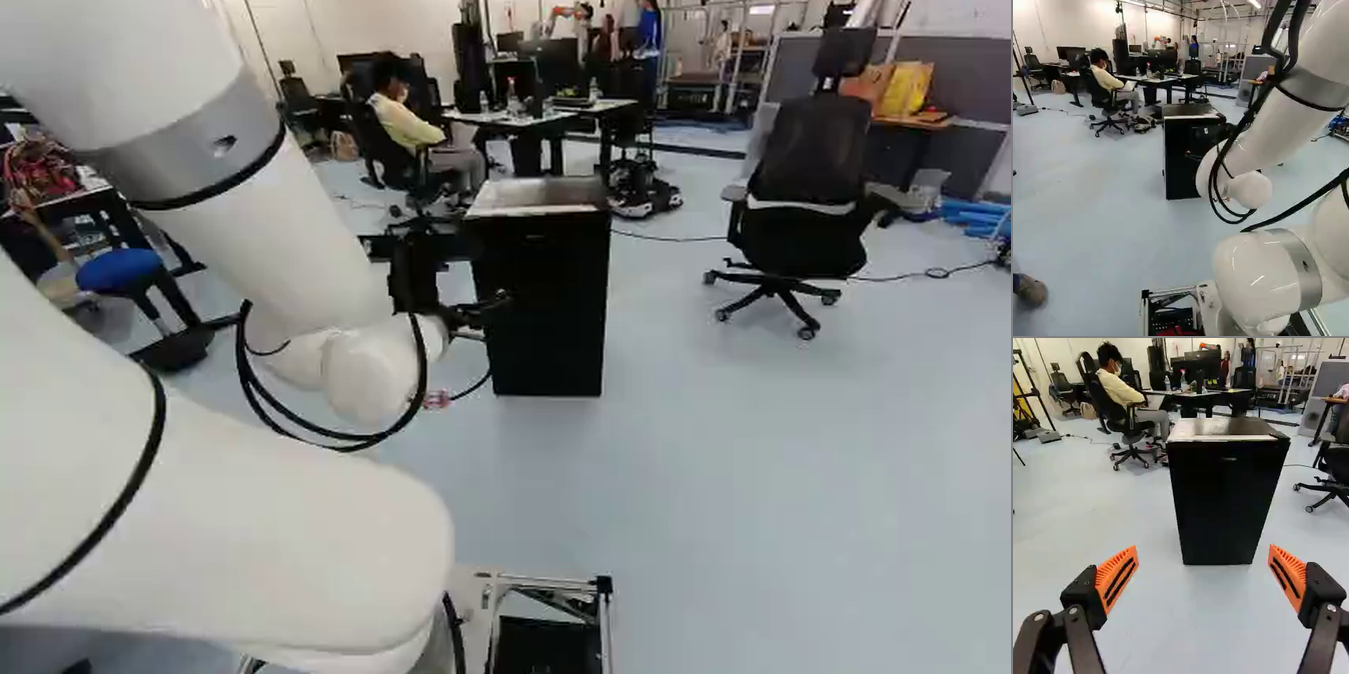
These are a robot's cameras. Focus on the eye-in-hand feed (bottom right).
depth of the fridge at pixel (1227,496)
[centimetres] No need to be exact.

75 centimetres

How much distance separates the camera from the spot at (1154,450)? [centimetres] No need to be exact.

283 centimetres

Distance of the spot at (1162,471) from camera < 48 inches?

No

